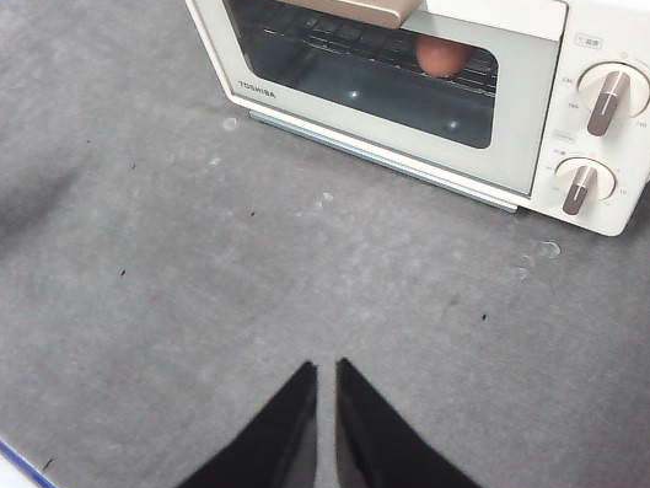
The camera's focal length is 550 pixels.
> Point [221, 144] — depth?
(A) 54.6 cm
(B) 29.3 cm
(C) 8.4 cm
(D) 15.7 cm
A
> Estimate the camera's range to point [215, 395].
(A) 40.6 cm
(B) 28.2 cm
A
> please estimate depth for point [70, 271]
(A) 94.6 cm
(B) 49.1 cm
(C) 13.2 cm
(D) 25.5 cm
B
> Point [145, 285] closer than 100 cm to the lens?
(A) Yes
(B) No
A
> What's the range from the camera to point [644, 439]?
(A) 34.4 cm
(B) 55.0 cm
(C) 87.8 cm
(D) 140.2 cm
A
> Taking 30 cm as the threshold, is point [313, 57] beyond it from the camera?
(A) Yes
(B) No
A
